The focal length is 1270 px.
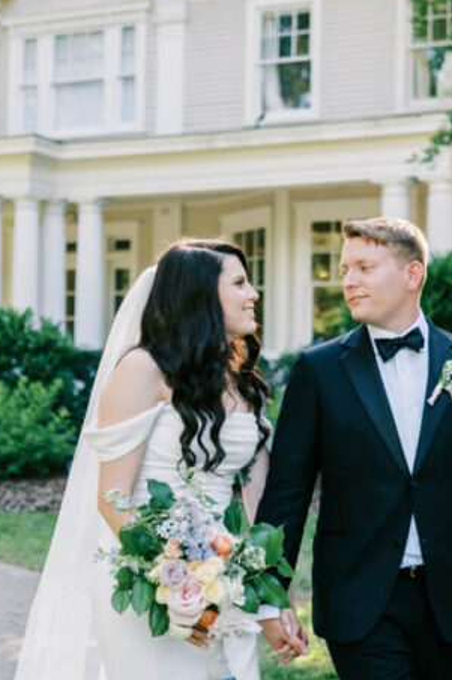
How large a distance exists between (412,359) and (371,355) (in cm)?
12

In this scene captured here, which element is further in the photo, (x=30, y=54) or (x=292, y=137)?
(x=30, y=54)

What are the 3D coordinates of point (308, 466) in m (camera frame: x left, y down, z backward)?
(-0.25, 0.38, -3.77)

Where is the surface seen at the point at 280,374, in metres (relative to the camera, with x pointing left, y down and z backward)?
(-0.74, 0.47, -17.20)

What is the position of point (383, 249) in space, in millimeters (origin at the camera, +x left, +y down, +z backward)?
(-468, -267, -3749)

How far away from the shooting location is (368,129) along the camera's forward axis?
17290 mm

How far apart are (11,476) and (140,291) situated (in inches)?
481

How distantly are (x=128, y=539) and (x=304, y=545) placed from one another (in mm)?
8303

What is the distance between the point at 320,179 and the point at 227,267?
47.2 feet

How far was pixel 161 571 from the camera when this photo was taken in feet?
11.5

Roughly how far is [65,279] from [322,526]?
17327mm

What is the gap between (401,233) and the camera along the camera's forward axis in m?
3.78

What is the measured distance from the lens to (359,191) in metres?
20.2

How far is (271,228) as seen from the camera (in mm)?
20776

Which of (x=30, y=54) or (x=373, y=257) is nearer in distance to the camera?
(x=373, y=257)

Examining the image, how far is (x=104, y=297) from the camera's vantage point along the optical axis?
23.2 m

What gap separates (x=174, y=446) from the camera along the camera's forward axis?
3.86m

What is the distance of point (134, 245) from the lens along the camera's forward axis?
22.9 metres

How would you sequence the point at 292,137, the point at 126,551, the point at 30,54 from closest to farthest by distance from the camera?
the point at 126,551, the point at 292,137, the point at 30,54

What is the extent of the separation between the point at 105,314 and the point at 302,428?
19.4 metres

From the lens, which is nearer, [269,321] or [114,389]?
[114,389]

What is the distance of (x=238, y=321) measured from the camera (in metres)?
3.88

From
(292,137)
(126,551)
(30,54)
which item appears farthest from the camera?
(30,54)
